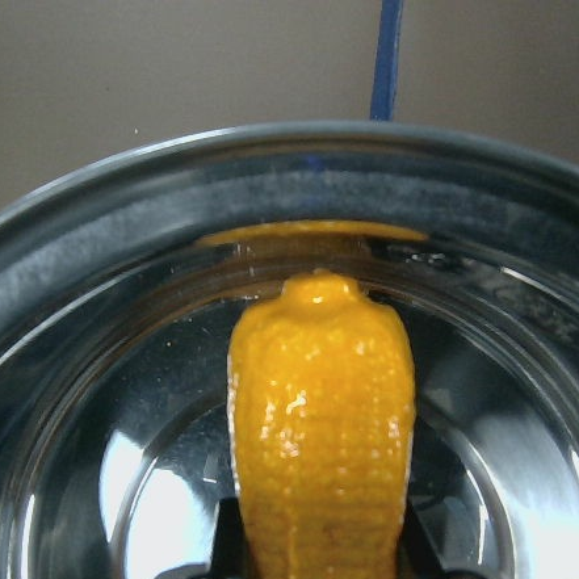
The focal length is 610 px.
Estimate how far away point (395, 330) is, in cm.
14.2
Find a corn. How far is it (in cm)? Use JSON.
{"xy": [322, 448], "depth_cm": 13.1}
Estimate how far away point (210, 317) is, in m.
0.19
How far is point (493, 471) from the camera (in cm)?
20.9
